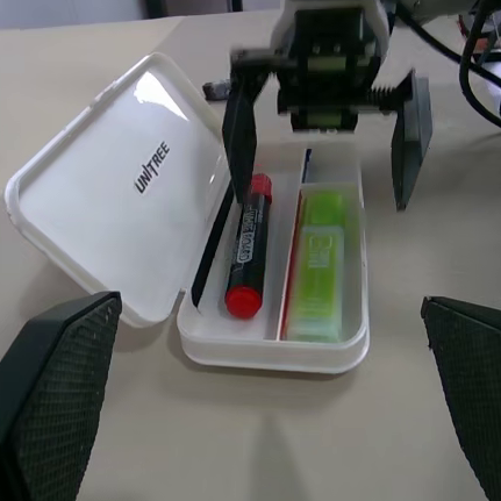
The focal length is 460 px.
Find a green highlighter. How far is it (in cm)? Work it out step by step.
Position in the image: (316, 290)
Edges: (294, 265), (343, 267)
Size in pixels = √((343 - 294)² + (267 - 265)²) = 49 px
Real size ≈ 2.3 cm
Distance = focal length · real size / size in pixels = 460 · 2.3 / 49 = 21.6 cm
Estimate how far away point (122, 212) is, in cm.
20.6
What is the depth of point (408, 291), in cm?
21.8
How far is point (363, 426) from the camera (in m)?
0.170
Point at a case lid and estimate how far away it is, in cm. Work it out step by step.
Position in the image: (117, 199)
Edges: (73, 122), (200, 255)
Size in pixels = √((200 - 73)² + (255 - 122)²) = 184 px
Real size ≈ 8.5 cm
Distance = focal length · real size / size in pixels = 460 · 8.5 / 184 = 21.2 cm
